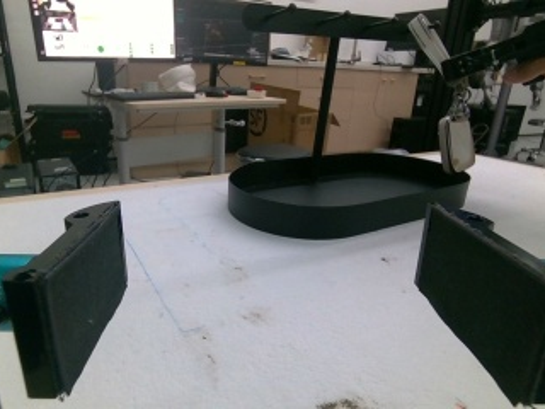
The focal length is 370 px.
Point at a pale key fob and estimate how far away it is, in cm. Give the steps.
Position in the image: (453, 128)
Opposite edges: (453, 117), (460, 171)
Apparent size = √((460 − 453)² + (171 − 117)²) = 54 px
True size ≈ 6.5 cm
Depth = focal length × true size / apparent size = 370 × 6.5 / 54 = 44.5 cm
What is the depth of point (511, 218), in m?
0.421
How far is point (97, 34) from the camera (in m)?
1.511
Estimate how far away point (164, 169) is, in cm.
210.2
